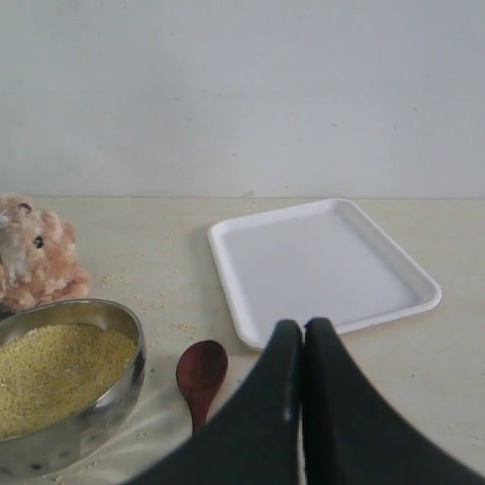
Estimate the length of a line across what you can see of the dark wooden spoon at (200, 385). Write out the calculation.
Actual size ≈ 3.7 cm
Opposite edges: (176, 375), (217, 392)
Apparent size = √((217 − 176)² + (392 − 375)²) = 44 px
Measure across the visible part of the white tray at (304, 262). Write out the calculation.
Actual size ≈ 19.7 cm
Opposite edges: (223, 289), (404, 252)
Apparent size = √((404 − 223)² + (289 − 252)²) = 185 px
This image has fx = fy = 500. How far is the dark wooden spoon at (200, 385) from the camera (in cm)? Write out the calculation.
Distance from the camera = focal length × actual size / apparent size = 500 × 3.7 / 44 = 42.0 cm
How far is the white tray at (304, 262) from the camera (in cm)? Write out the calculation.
Distance from the camera = focal length × actual size / apparent size = 500 × 19.7 / 185 = 53.2 cm
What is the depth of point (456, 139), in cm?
63.3
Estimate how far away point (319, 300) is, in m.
0.49
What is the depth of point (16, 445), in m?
0.28
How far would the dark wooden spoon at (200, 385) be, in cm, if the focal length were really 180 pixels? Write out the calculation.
Distance from the camera = focal length × actual size / apparent size = 180 × 3.7 / 44 = 15.1 cm
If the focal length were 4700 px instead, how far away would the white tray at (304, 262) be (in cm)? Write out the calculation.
Distance from the camera = focal length × actual size / apparent size = 4700 × 19.7 / 185 = 500.5 cm
